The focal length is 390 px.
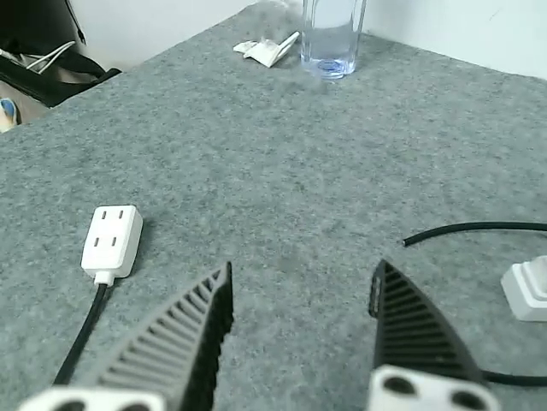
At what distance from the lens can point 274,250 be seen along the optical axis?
0.881 feet

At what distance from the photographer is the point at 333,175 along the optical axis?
0.318 meters

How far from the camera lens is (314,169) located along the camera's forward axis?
32.3 centimetres

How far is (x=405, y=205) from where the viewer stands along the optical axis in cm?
29.3

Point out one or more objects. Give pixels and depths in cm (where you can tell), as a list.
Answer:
- white socket [112, 242]: 25.6 cm
- glass [332, 35]

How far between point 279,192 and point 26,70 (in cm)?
61.8

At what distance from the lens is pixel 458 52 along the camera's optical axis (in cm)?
43.8

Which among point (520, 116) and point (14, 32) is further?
point (14, 32)

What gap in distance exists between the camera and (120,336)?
0.756ft

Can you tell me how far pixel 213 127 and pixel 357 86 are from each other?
16.0 cm

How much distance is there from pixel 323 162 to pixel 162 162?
0.139 meters

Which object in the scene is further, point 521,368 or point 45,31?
point 45,31

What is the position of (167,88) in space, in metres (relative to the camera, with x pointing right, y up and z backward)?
(-0.111, 0.126, -0.414)

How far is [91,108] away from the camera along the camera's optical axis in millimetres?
393

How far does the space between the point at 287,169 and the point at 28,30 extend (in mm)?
744

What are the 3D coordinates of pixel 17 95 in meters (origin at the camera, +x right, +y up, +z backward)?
(-0.458, 0.200, -0.695)

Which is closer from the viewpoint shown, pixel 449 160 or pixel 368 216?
pixel 368 216

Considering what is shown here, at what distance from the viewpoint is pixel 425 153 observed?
33.3cm
